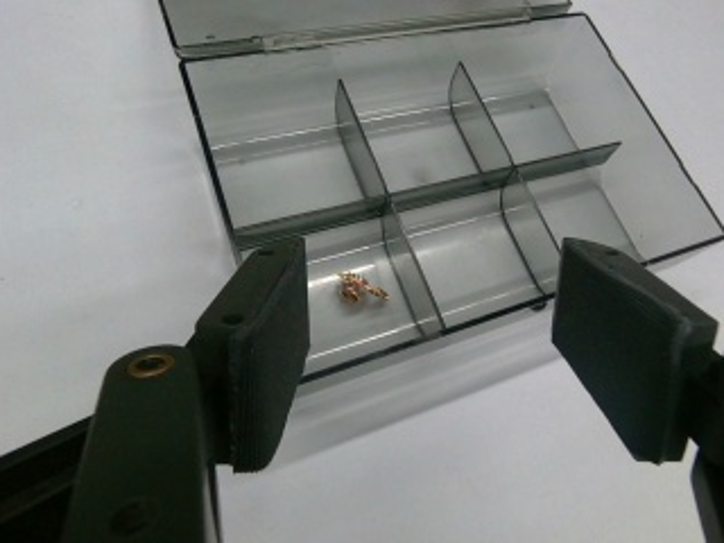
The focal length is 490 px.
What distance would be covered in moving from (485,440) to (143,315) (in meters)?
0.137

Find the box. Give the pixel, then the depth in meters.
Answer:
(664, 154), 0.198 meters

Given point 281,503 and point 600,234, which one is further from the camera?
point 600,234

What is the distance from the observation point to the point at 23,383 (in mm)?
174

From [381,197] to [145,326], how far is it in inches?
3.92

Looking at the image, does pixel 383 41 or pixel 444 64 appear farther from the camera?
pixel 444 64

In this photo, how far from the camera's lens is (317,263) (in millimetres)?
203

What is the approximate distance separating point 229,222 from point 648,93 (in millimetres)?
251

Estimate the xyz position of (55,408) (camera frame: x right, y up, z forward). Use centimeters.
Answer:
(-10.2, -4.6, 17.2)

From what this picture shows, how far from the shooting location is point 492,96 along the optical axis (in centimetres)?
24.8

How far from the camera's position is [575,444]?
18.9cm

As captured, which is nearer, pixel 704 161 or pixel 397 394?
pixel 397 394

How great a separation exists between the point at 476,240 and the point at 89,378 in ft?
0.521

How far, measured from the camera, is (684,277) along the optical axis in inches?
8.90

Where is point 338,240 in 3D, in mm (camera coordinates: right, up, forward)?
(-9, 13, 207)

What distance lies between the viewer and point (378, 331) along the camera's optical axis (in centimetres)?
19.6

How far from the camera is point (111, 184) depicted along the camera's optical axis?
0.676ft

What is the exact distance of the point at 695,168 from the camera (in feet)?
0.834
